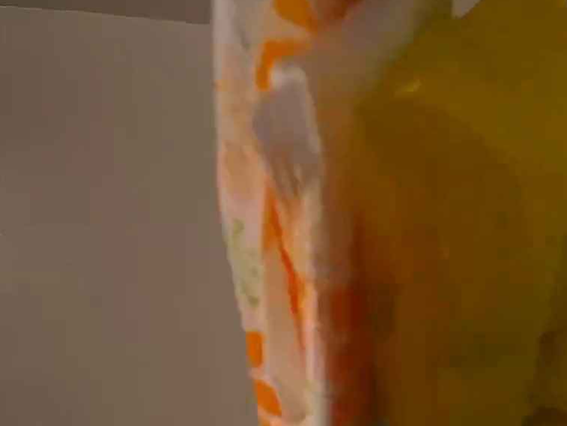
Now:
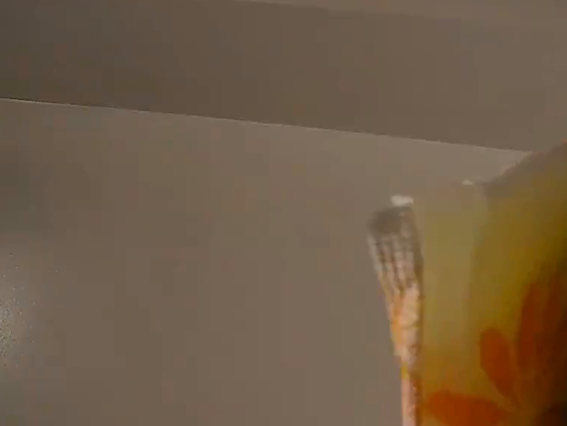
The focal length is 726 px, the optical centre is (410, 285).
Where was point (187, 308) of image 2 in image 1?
[131, 213]
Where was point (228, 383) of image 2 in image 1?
[172, 288]
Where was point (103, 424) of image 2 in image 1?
[49, 329]
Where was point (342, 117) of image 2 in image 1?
hidden
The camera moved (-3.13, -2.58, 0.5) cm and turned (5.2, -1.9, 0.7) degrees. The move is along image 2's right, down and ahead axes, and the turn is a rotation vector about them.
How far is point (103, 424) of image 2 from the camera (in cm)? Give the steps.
In image 1: (49, 329)
Lens distortion: too large to triangulate
Estimated depth ~ 69.7 cm
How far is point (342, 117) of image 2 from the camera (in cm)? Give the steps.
In image 1: hidden, so can't triangulate
Estimated depth ~ 64.7 cm
